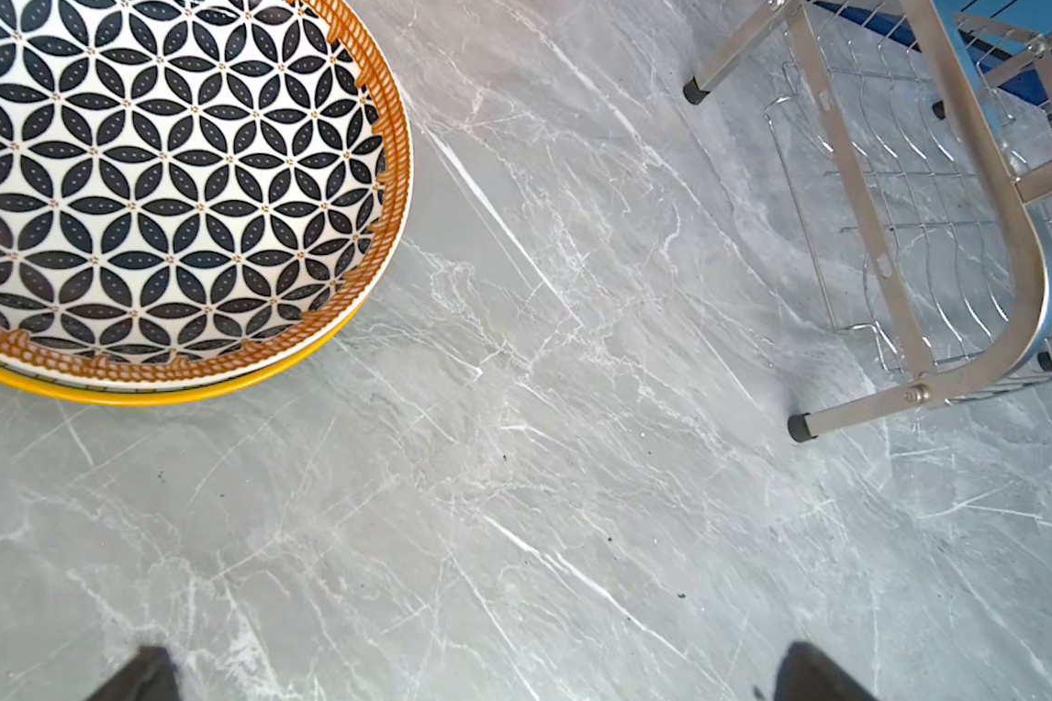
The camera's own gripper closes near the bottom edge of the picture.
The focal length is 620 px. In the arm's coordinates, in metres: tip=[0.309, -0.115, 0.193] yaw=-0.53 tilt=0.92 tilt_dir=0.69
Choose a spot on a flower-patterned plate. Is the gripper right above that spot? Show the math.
Flower-patterned plate: pixel (108, 139)
Going straight down, the gripper lands at: (304, 623)
Gap right in the image ~ -0.101 m
Gap up in the image ~ 0.180 m
Image right, in the arm's axes = (cos(yaw), sin(yaw)) = (cos(-0.53), sin(-0.53)) = (0.863, -0.506)
Image up, in the arm's axes = (-sin(yaw), cos(yaw)) = (0.506, 0.863)
Move = gap right * image right + gap up * image up = -0.101 * (0.863, -0.506) + 0.180 * (0.506, 0.863) = (0.004, 0.206) m
New position = tip + move = (0.309, -0.115) + (0.004, 0.206) = (0.313, 0.091) m
Length of the move = sqrt(0.004**2 + 0.206**2) = 0.206 m
Lined up (within 0.02 m)? 0.206 >= 0.02, so no
